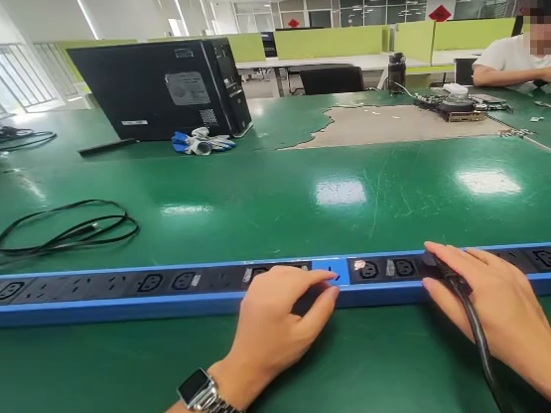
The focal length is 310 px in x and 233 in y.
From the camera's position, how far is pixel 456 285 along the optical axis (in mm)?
293

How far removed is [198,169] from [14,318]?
491 millimetres

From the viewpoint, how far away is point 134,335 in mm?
415

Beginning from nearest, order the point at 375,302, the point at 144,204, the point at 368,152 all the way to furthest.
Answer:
the point at 375,302 < the point at 144,204 < the point at 368,152

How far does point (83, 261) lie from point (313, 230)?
1.152ft

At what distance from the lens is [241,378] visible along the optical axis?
0.289 m

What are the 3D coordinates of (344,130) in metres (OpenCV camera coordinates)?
(0.224, -0.327, 0.954)

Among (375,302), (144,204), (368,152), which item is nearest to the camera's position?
(375,302)

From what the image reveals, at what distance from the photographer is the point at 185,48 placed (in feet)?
2.685

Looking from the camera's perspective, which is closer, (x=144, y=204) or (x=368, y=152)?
(x=144, y=204)

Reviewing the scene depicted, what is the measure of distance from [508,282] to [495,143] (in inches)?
25.24

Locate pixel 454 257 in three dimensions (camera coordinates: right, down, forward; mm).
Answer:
(188, 71, 315)

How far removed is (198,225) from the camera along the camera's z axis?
589 millimetres

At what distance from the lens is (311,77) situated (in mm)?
1906

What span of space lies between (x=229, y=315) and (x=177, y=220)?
28.3 cm

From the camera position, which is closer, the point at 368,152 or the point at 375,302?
the point at 375,302

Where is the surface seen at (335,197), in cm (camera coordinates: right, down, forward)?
(11.9, -2.4, 59.2)

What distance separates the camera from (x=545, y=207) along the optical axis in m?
0.467

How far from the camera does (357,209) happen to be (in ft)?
1.796

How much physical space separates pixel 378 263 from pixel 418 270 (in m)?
0.046

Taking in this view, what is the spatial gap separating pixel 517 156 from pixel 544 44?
1.160m

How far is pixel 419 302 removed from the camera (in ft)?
1.203
